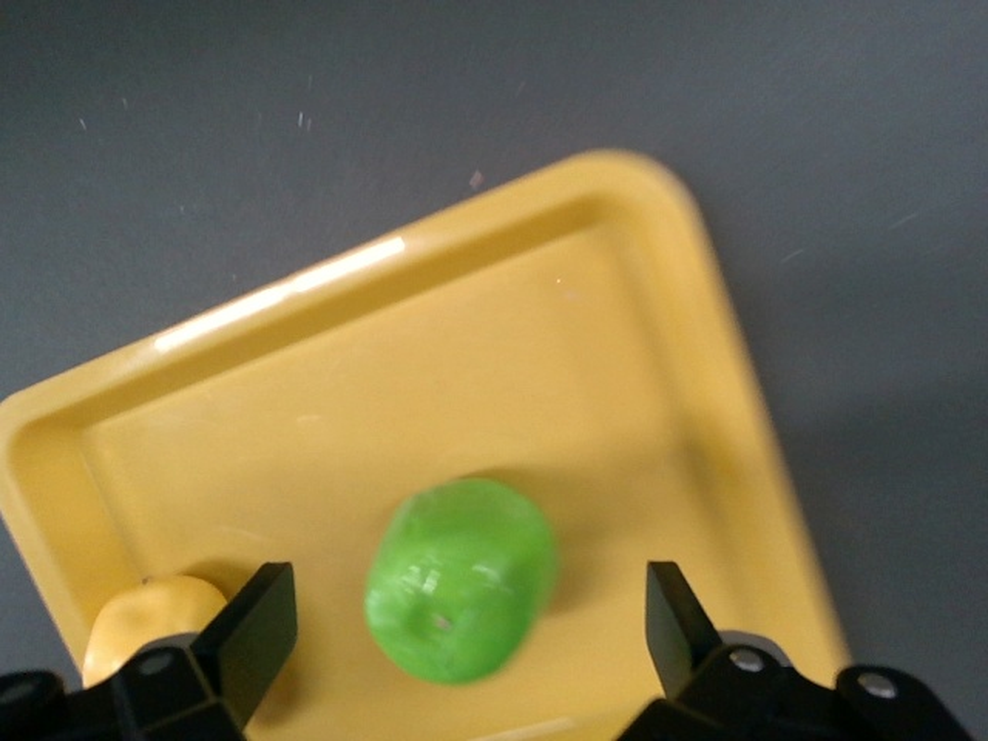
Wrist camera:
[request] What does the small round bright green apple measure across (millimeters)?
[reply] Approx. 67mm.
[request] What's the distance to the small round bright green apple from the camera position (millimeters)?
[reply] Approx. 213mm.
